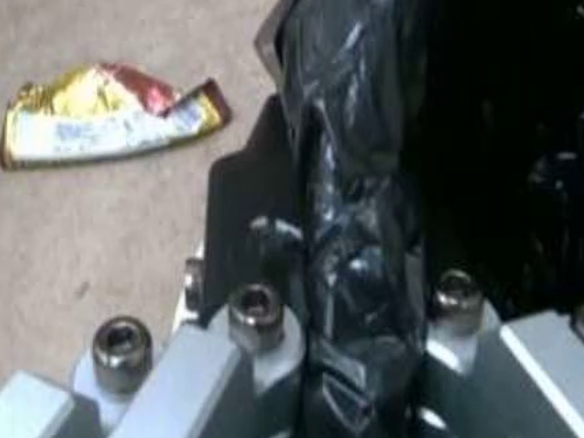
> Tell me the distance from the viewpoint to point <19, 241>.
54.8 cm.
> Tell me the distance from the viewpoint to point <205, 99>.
58.9 cm.
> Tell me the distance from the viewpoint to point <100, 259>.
53.9 cm.
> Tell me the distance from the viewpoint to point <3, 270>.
53.5 cm.
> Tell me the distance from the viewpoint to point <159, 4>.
67.4 cm.
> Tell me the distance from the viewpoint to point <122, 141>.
57.4 cm.
